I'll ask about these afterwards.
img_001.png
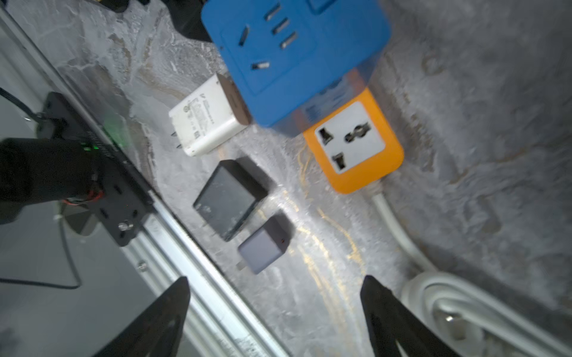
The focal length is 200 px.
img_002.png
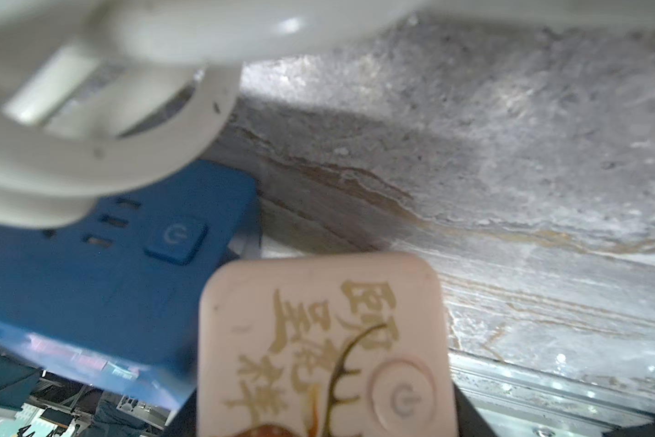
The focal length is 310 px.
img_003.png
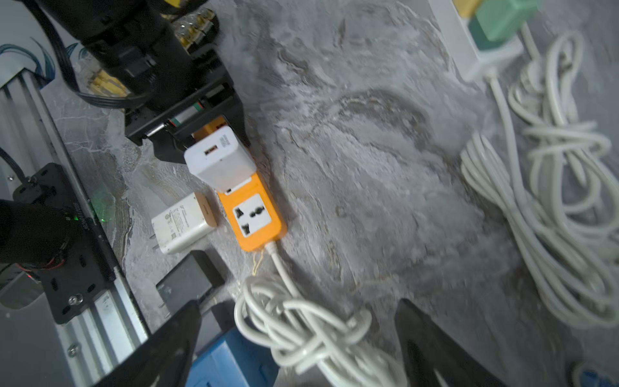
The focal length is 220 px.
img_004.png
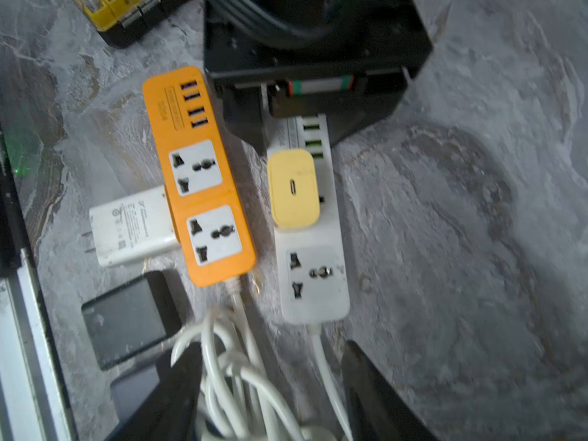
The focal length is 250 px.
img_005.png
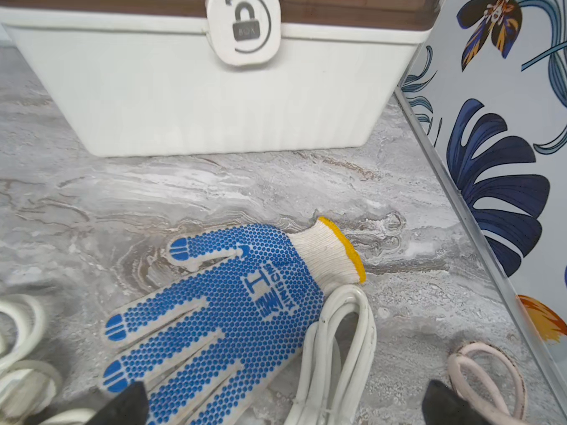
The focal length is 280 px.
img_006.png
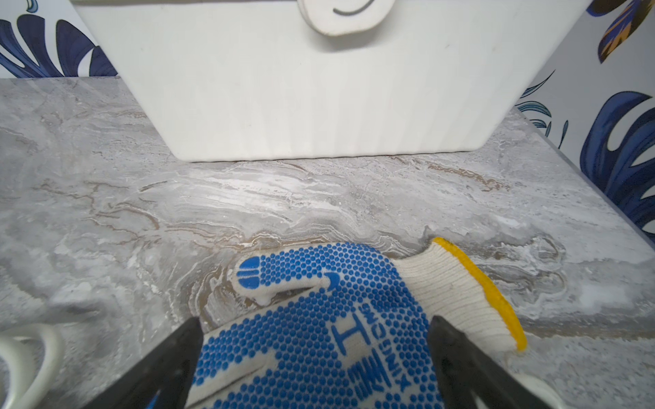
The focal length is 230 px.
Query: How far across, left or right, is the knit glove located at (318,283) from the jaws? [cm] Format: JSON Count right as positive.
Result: {"right_cm": -0.1}
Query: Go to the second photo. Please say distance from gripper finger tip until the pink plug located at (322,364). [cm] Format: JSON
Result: {"estimate_cm": 3.7}
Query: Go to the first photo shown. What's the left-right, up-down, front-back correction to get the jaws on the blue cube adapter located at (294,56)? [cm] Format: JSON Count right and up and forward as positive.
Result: {"right_cm": 0.6, "up_cm": 9.2, "forward_cm": 3.0}
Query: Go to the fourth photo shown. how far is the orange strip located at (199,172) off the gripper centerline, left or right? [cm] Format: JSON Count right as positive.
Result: {"right_cm": -6.0}
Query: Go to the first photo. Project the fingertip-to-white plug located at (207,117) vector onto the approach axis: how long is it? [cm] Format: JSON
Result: {"estimate_cm": 10.9}
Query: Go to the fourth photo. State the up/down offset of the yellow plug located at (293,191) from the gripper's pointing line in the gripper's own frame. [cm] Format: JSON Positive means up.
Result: {"up_cm": 3.6}
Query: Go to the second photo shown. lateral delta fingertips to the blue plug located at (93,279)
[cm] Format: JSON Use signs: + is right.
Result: {"right_cm": -5.9}
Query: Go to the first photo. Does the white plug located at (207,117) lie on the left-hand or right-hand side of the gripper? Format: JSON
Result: {"estimate": "left"}
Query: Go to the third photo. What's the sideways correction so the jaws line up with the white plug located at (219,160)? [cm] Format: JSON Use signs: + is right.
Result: {"right_cm": -7.4}
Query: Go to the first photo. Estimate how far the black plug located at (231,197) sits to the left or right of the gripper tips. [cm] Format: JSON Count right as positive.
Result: {"right_cm": -4.2}
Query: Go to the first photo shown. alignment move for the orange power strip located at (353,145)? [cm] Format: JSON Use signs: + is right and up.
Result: {"right_cm": 4.7, "up_cm": 4.6}
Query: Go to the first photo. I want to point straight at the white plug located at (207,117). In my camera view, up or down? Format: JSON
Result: {"estimate": "up"}
